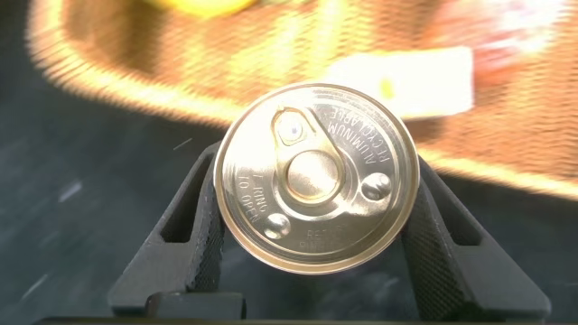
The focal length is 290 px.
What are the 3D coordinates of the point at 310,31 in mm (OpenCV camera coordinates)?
(17, -98, 212)

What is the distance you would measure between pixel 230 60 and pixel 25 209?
0.576 ft

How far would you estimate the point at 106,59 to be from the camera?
0.583 ft

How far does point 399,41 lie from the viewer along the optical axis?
0.222m

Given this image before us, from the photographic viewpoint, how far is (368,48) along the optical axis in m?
0.219

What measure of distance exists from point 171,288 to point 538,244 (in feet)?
1.032

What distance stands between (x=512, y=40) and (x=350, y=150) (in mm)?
152

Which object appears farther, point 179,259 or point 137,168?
point 137,168

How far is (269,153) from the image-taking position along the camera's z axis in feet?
0.322

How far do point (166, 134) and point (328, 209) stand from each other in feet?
0.500

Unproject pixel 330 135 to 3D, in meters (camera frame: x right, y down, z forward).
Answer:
(0.014, -0.010, 0.097)

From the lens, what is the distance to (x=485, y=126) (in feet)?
0.779

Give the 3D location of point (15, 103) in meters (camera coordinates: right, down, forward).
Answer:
(-0.181, -0.042, 0.194)

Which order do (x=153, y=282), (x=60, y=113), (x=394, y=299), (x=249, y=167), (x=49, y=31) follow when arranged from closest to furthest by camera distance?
(x=153, y=282) < (x=249, y=167) < (x=49, y=31) < (x=60, y=113) < (x=394, y=299)

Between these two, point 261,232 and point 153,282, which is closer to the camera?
point 153,282

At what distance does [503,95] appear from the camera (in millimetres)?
237

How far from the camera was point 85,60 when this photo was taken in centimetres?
14.1

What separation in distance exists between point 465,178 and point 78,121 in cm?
29.8

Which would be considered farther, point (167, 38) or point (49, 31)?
point (167, 38)

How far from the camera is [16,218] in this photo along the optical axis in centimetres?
20.0

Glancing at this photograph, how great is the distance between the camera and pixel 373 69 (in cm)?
17.7

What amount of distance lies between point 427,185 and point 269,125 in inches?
2.51

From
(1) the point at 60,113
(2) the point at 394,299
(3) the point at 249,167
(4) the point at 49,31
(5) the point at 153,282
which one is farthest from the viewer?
(2) the point at 394,299
